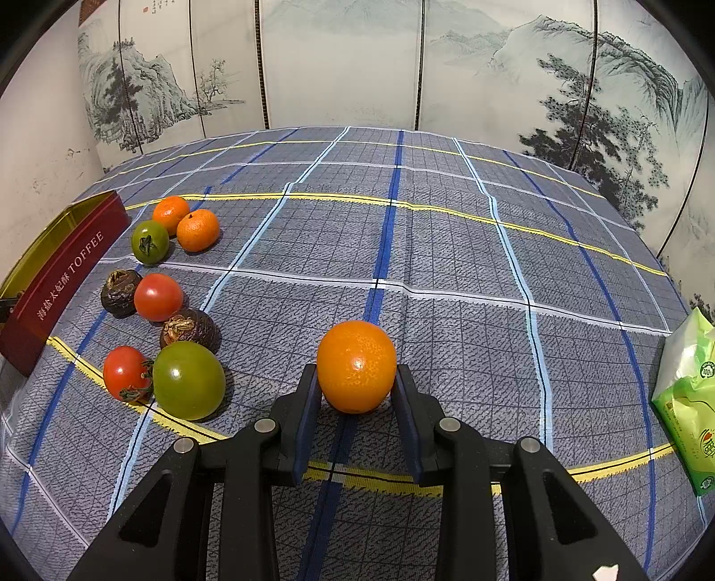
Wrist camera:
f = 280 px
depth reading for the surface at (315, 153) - 350 mm
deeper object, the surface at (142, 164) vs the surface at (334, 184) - the surface at (142, 164)
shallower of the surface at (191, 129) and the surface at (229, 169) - the surface at (229, 169)
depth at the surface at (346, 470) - 99 mm
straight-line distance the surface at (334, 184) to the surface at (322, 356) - 220 mm
